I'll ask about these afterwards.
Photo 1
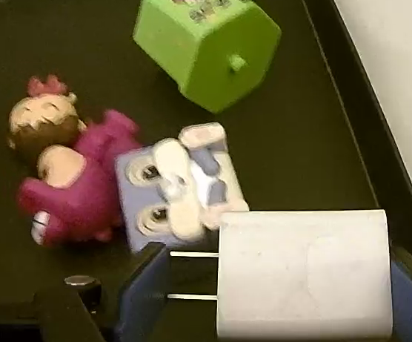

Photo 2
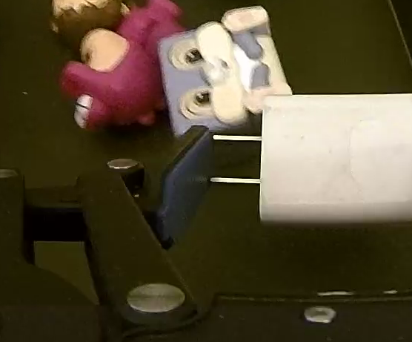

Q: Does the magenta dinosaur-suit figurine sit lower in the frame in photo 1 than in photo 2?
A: Yes.
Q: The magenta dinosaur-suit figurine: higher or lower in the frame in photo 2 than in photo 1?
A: Higher.
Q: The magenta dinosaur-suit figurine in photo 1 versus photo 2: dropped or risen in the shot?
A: Dropped.
